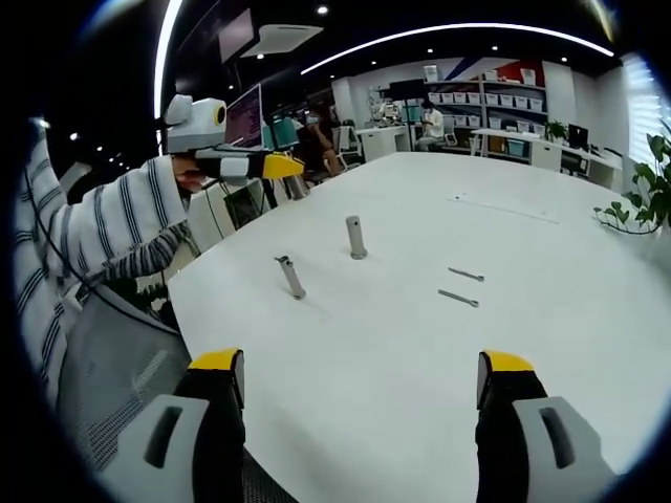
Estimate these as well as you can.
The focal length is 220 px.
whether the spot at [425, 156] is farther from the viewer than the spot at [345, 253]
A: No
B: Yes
B
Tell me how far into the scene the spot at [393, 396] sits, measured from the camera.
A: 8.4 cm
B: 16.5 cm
B
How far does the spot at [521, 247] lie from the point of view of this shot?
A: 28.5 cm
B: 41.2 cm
A
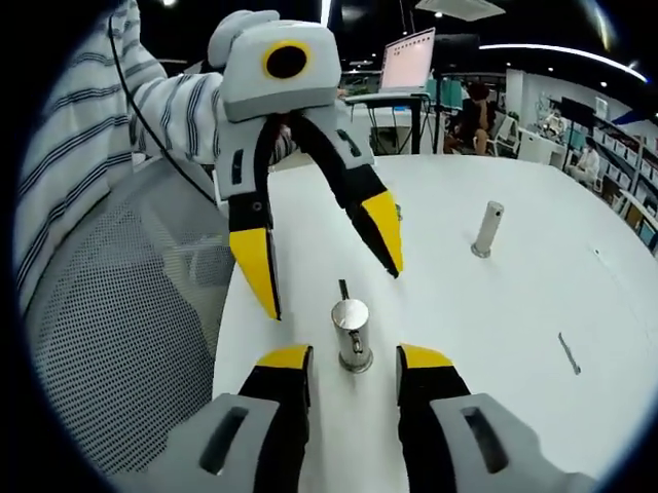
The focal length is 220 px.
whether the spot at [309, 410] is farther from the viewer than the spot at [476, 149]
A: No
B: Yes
A
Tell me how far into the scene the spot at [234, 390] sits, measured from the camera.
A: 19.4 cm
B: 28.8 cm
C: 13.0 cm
C
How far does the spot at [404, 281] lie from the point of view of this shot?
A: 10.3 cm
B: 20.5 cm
B
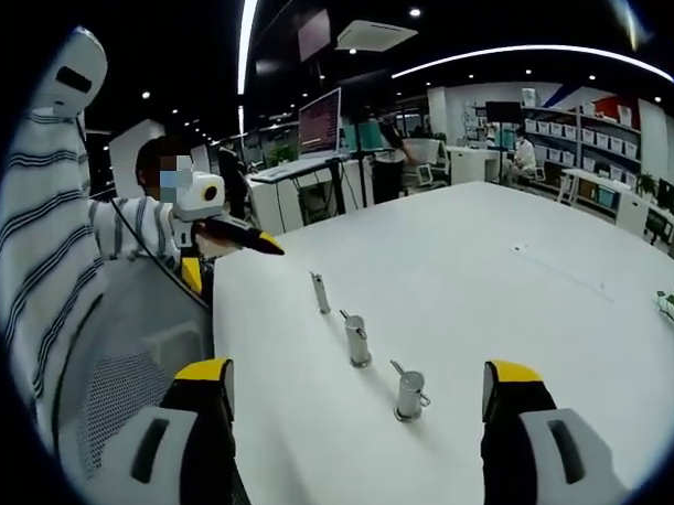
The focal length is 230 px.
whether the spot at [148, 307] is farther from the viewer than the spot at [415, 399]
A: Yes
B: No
A
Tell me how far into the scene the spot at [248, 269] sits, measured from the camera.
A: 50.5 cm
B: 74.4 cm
A
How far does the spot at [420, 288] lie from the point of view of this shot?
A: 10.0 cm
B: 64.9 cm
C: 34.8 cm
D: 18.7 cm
C
